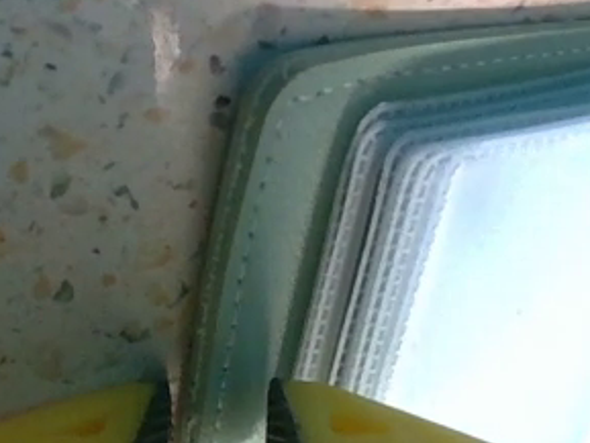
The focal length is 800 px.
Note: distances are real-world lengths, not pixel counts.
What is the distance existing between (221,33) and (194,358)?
38 mm

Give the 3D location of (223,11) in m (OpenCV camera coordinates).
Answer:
(-0.006, -0.019, 0.069)

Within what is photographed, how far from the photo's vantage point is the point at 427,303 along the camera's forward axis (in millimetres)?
97

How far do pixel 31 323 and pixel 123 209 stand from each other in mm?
14

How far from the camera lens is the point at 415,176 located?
0.270ft

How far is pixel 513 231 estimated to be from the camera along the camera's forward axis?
99mm

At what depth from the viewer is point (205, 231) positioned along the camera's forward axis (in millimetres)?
83

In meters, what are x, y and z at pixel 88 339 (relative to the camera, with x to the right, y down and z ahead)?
(-0.021, 0.012, 0.082)

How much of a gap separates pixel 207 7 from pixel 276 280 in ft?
0.105

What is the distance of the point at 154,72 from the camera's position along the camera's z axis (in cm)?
6.8

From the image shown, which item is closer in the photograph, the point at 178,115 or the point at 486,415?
the point at 178,115

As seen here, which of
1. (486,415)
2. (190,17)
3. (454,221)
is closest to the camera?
(190,17)

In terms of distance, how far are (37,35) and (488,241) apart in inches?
2.33

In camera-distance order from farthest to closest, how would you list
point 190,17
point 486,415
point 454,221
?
point 486,415, point 454,221, point 190,17

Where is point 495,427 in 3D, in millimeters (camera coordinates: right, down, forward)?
(30, 31, 130)

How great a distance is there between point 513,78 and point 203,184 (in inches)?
1.61

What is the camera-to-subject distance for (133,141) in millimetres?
71

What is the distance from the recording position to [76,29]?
61 mm

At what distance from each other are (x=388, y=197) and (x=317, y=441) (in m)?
0.025

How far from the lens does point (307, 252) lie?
0.087 metres

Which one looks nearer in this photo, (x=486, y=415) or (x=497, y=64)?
(x=497, y=64)

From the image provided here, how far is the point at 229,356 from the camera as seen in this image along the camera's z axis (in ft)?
0.294
